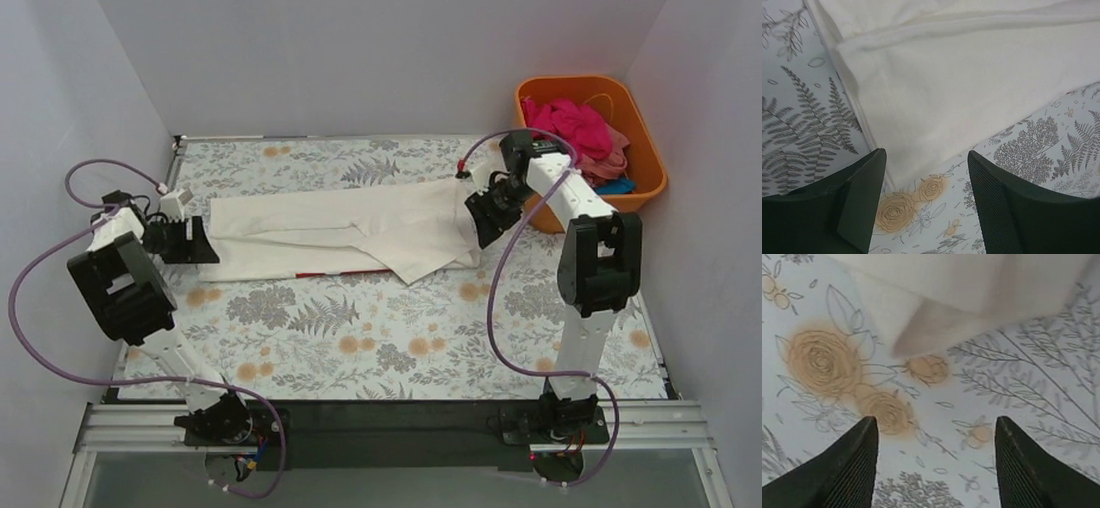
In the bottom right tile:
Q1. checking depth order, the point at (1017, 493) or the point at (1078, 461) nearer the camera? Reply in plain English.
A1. For the point at (1017, 493) versus the point at (1078, 461), closer to the camera is the point at (1017, 493).

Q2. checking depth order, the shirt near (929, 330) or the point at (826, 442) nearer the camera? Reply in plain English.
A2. For the shirt near (929, 330) versus the point at (826, 442), closer to the camera is the shirt near (929, 330).

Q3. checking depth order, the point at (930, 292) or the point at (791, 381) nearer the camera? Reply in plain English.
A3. For the point at (930, 292) versus the point at (791, 381), closer to the camera is the point at (930, 292).

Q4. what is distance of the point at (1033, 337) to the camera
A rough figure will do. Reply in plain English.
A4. The point at (1033, 337) is at a depth of 204 millimeters.

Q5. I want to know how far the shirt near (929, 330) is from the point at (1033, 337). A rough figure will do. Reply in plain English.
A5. The estimated distance from the point at (1033, 337) to the shirt near (929, 330) is 46 millimeters.

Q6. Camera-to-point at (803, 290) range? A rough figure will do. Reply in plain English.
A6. Along the camera's viewing axis, the point at (803, 290) is 225 millimeters out.

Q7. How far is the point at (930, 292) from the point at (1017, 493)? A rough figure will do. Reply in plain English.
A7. Going straight from the point at (930, 292) to the point at (1017, 493) covers 115 millimeters.

